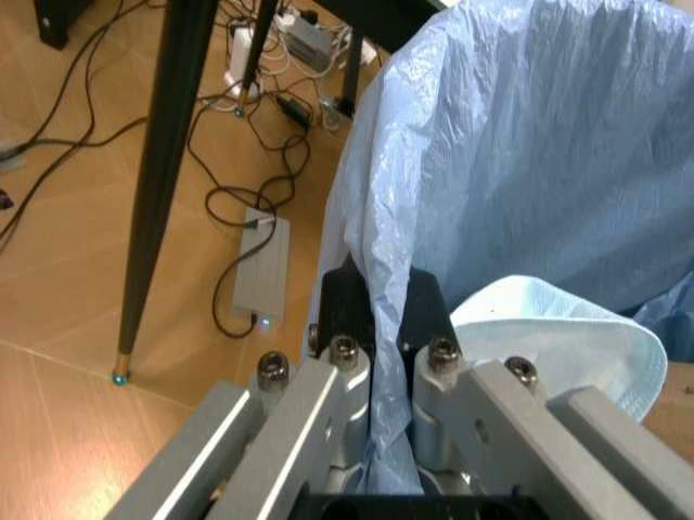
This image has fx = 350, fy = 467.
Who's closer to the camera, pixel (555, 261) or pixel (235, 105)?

Pixel (555, 261).

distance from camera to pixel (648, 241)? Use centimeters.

Around 18.2 cm.

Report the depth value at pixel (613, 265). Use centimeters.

Around 19.2 cm.

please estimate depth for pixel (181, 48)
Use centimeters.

Around 36.1 cm.

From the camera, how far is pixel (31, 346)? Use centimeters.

Around 70.5 cm.

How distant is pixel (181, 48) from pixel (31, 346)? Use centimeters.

Around 64.7 cm.

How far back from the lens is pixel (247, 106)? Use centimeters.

Around 125.1 cm.

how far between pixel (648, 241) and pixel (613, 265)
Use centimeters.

Around 1.8 cm.

